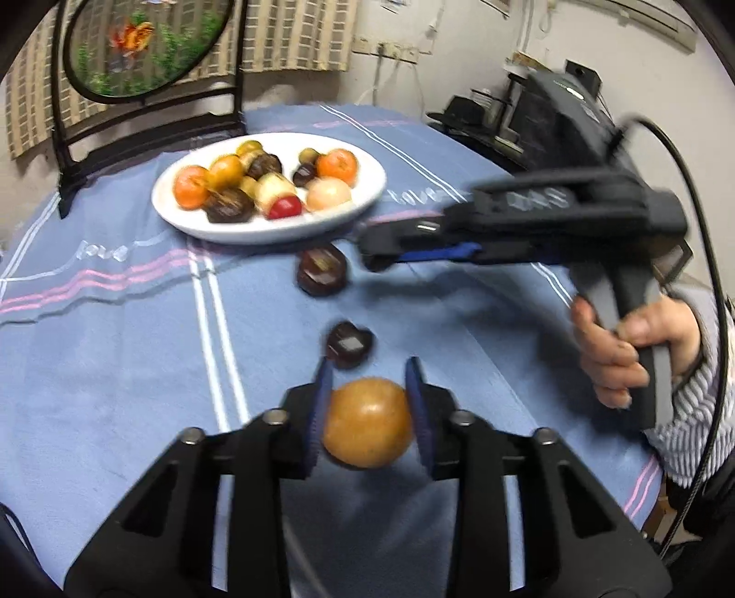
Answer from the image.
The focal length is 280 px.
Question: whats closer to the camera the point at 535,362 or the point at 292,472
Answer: the point at 292,472

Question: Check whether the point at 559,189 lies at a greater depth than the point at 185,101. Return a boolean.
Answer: false

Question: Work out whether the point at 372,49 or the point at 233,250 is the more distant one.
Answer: the point at 372,49

